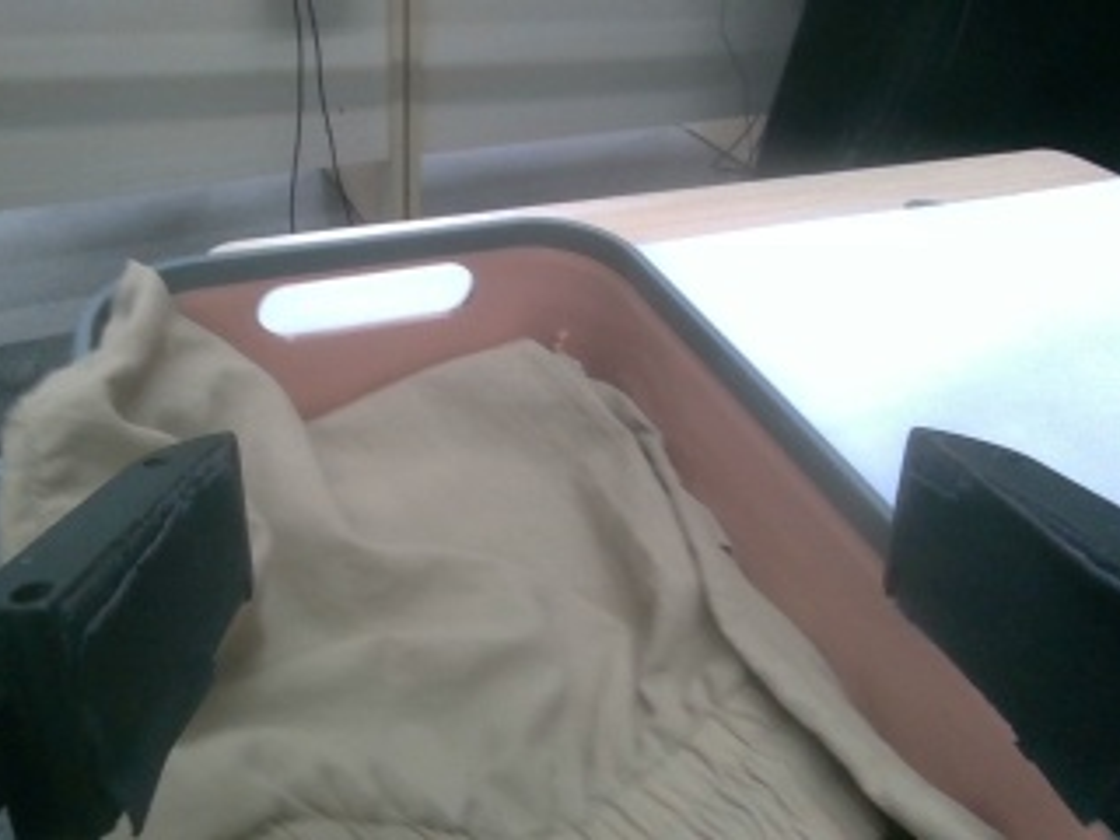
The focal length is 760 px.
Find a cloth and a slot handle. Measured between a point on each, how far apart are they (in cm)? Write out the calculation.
Cloth: pixel (488, 579), depth ≈ 22.3 cm
Slot handle: pixel (362, 299), depth ≈ 31.2 cm
Difference in the image plane ≈ 11.0 cm
Depth difference = 31.2 − 22.3 = 8.9 cm
Total distance = √(difference in the image plane² + depth difference²) = √(11.0² + 8.9²) = 14.1 cm
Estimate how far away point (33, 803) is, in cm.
6.2
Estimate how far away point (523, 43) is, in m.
1.507
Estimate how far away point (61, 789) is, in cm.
6.2
